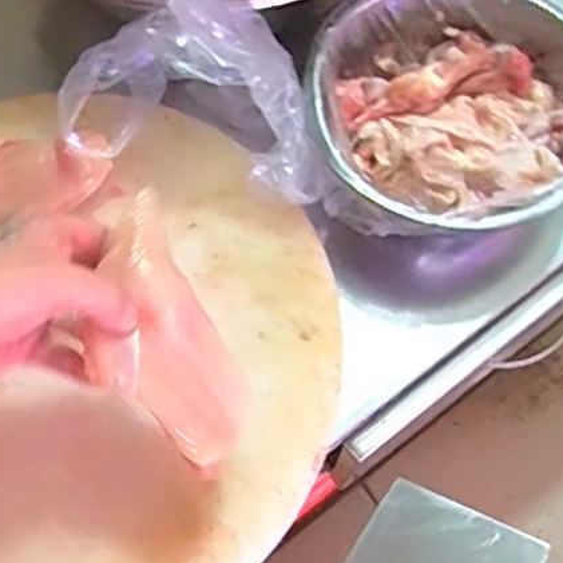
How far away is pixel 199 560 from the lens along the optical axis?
0.453m

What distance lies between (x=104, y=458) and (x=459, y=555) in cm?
22.6

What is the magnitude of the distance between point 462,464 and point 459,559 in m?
0.924

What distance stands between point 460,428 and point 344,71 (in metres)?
0.883

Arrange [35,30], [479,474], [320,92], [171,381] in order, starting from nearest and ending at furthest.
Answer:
[171,381]
[320,92]
[35,30]
[479,474]

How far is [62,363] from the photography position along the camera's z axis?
402mm

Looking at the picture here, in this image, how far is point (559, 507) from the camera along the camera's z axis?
49.70 inches

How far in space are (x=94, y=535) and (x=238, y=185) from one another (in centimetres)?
26.7

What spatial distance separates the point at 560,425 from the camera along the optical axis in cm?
131.8

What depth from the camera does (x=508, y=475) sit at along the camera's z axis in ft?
4.200

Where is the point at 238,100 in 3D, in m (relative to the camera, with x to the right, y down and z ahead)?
(-0.035, -0.144, 0.610)

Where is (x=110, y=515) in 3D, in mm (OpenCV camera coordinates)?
(-108, 147, 464)

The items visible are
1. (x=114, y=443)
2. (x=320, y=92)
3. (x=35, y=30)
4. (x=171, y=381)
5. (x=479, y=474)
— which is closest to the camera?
(x=171, y=381)

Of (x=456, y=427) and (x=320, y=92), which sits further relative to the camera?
(x=456, y=427)

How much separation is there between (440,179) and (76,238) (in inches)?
10.37

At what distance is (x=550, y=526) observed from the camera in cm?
124.6

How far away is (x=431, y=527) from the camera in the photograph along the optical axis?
16.45 inches

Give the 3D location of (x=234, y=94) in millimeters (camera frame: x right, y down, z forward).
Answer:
(-38, -149, 606)

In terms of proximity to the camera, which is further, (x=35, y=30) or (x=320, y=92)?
(x=35, y=30)

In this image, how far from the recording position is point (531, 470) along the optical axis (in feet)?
4.216

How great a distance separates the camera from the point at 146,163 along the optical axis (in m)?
0.568

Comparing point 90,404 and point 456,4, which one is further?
point 456,4

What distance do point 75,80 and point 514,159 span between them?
12.12 inches
